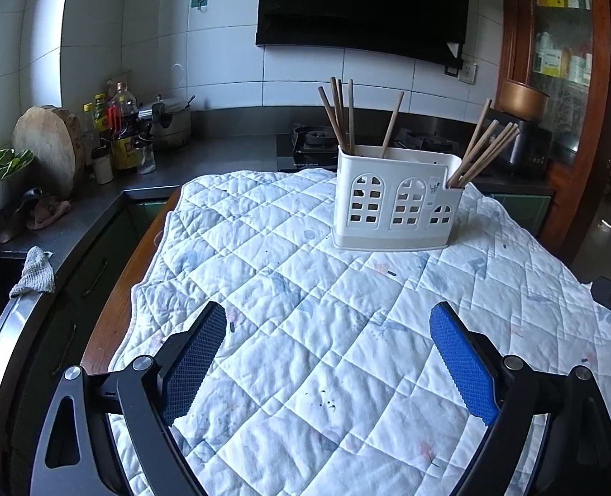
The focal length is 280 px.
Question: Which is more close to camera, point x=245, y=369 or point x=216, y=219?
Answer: point x=245, y=369

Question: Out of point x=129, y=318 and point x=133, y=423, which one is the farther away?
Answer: point x=129, y=318

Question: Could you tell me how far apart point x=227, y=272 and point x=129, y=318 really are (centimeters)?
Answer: 15.1

